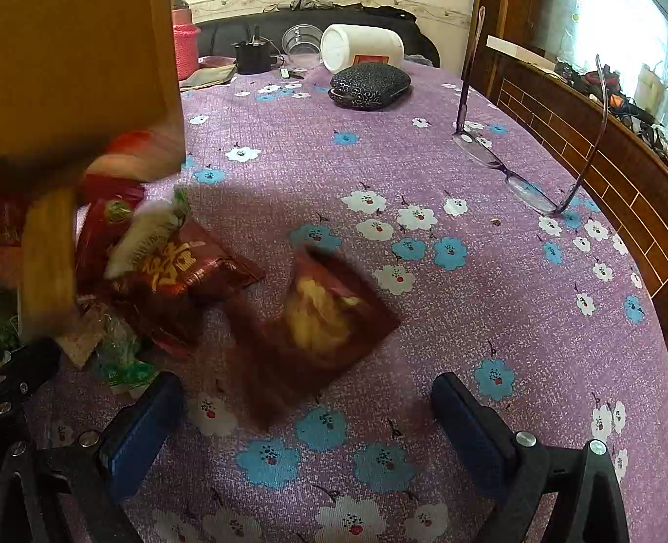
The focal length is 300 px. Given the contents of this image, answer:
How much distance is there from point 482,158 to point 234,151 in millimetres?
222

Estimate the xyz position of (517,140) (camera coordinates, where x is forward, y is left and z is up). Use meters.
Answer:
(0.275, -0.214, 0.152)

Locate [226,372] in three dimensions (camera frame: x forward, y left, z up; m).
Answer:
(0.110, 0.043, -0.041)

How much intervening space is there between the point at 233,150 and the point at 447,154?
0.18 meters

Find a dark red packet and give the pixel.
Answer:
[331, 312]

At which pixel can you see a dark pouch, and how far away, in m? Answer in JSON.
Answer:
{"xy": [370, 85], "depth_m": 0.269}

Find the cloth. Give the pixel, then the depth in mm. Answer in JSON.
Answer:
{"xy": [410, 292], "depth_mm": 143}

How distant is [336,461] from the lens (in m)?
0.09

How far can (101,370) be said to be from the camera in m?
0.10

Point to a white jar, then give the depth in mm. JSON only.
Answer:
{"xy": [360, 50], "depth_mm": 343}

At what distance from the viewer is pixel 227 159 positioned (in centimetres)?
21.2

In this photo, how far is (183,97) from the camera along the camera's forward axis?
1.057ft

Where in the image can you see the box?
(44, 59)

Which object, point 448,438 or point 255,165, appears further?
point 255,165

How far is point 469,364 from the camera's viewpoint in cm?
12.0

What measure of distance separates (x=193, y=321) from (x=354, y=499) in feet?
0.31

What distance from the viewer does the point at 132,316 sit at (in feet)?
0.34

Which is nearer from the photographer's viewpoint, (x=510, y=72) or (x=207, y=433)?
(x=207, y=433)

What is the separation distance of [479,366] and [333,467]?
0.08 meters

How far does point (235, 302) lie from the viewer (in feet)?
0.43

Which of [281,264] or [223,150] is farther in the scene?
[223,150]

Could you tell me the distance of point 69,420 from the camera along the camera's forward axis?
0.08 meters
